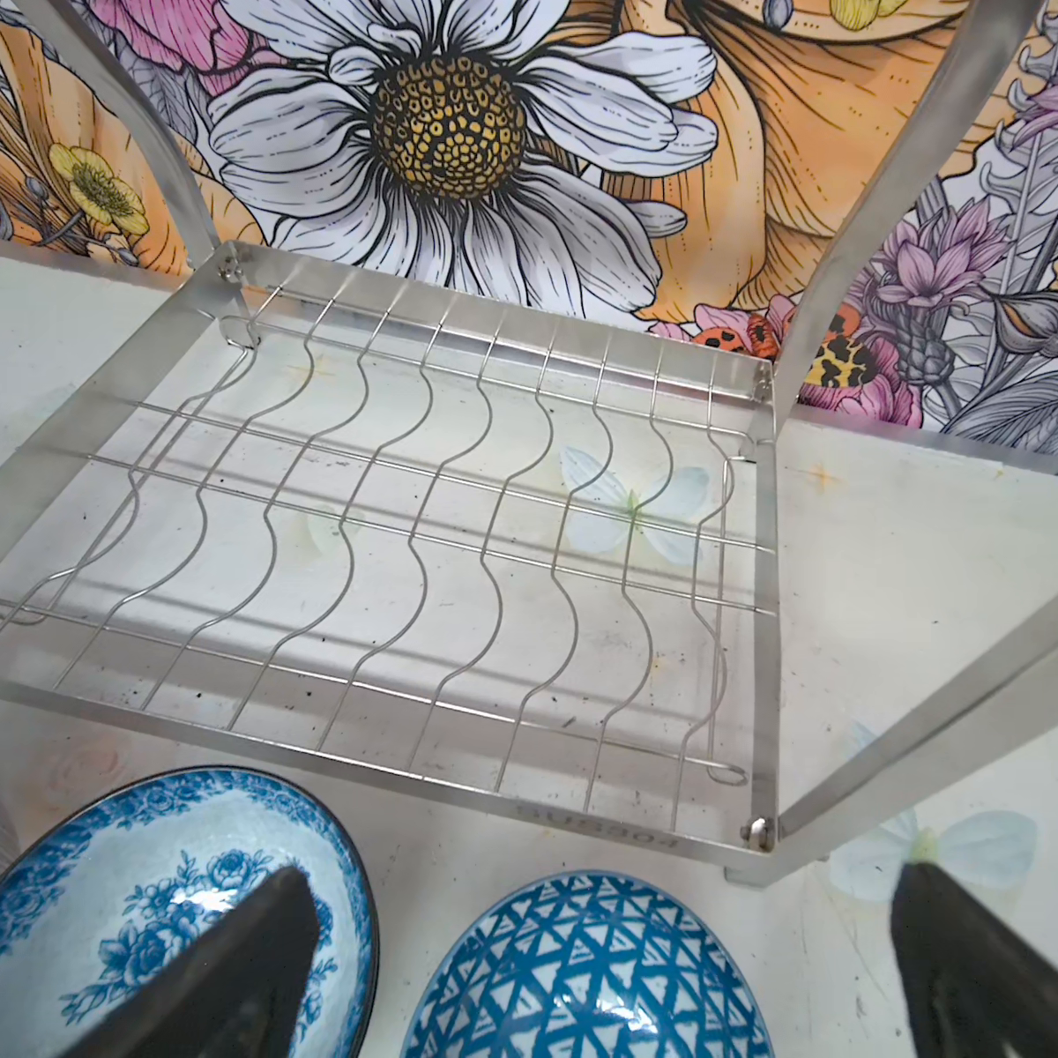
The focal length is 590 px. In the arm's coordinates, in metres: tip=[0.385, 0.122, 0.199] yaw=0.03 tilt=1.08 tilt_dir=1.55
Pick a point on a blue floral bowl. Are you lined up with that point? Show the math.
Blue floral bowl: at (139, 914)
Spot straight below the gripper: (557, 955)
Gap right in the image ≈ -0.148 m
Gap up in the image ≈ 0.011 m
Image right, in the arm's axes = (cos(yaw), sin(yaw)) = (cos(0.03), sin(0.03)) = (1.000, 0.030)
Image up, in the arm's axes = (-sin(yaw), cos(yaw)) = (-0.030, 1.000)
Move = gap right × image right + gap up × image up = -0.148 × (1.000, 0.030) + 0.011 × (-0.030, 1.000) = (-0.148, 0.007) m
New position = tip + move = (0.385, 0.122) + (-0.148, 0.007) = (0.237, 0.129) m
Distance to move = √((-0.148)² + 0.007²) = 0.148 m
Lined up (within 0.02 m)? 0.148 ≥ 0.02, so no
